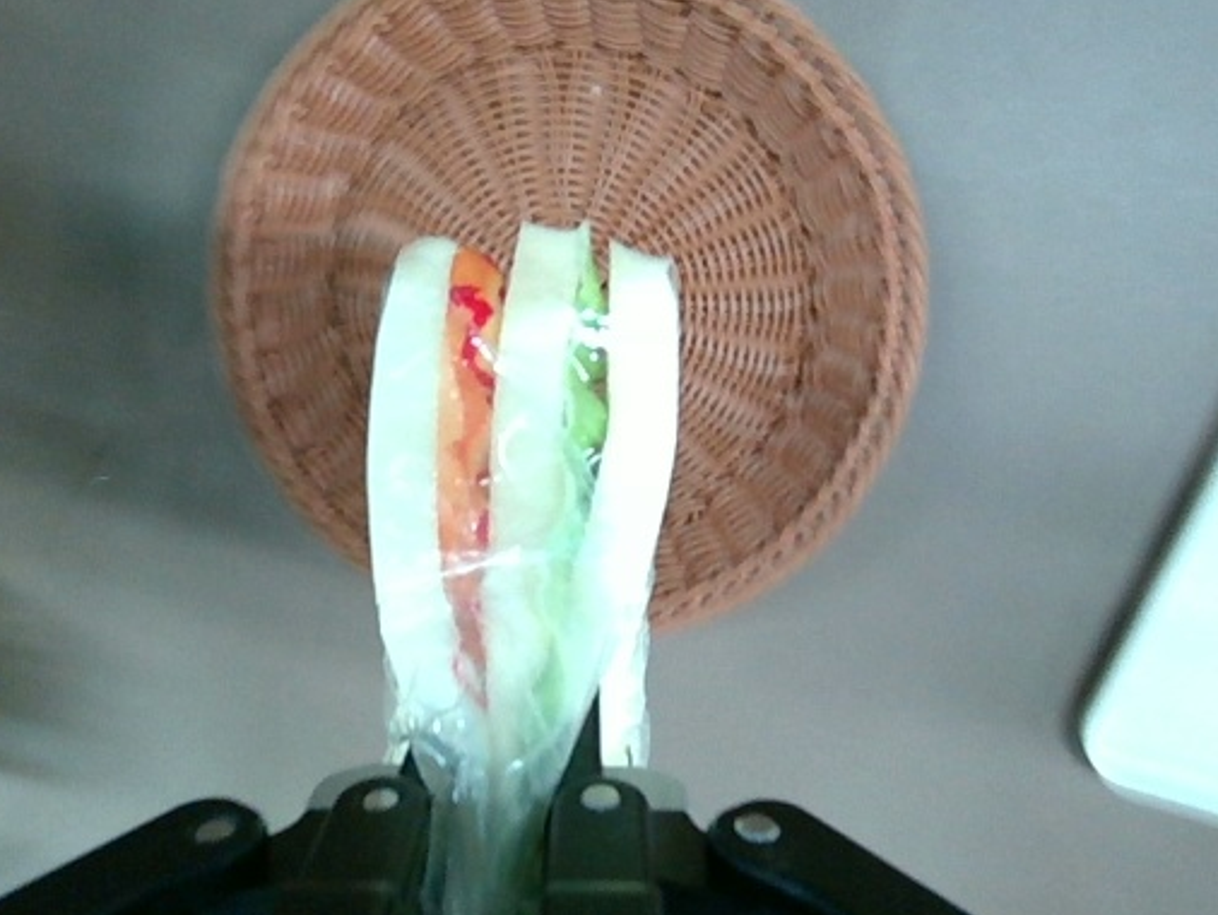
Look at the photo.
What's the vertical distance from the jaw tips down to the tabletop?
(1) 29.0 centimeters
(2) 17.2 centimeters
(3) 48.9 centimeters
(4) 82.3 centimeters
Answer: 1
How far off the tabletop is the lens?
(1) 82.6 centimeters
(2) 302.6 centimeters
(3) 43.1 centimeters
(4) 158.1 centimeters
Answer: 3
